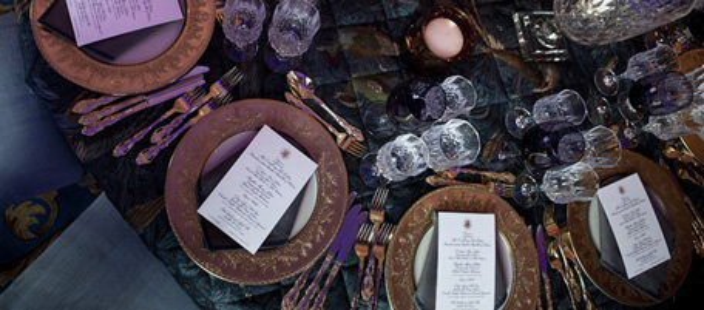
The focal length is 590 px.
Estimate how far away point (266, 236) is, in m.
0.98
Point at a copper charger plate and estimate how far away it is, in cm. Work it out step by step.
Pixel: (301, 239)
Edges: (238, 102), (275, 281)
Size in the image = √((275 − 238)² + (281 − 102)²) = 183 px
True size ≈ 30.9 cm
Distance = focal length × true size ÷ size in the image = 590 × 30.9 ÷ 183 = 99.6 cm
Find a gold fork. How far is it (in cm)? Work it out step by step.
Pixel: (377, 222)
Edges: (366, 299), (382, 187)
Size in the image = √((382 − 366)² + (299 − 187)²) = 113 px
True size ≈ 20.5 cm
Distance = focal length × true size ÷ size in the image = 590 × 20.5 ÷ 113 = 107.0 cm
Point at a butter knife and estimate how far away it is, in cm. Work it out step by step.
Pixel: (108, 99)
Edges: (71, 110), (209, 70)
Size in the image = √((209 − 71)² + (110 − 70)²) = 144 px
True size ≈ 23.1 cm
Distance = focal length × true size ÷ size in the image = 590 × 23.1 ÷ 144 = 94.6 cm
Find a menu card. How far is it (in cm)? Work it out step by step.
Pixel: (258, 188)
Edges: (226, 233), (291, 145)
Size in the image = √((291 − 226)² + (233 − 145)²) = 109 px
True size ≈ 18.4 cm
Distance = focal length × true size ÷ size in the image = 590 × 18.4 ÷ 109 = 99.6 cm
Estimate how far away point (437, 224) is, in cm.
106.8
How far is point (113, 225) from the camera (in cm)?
113.5
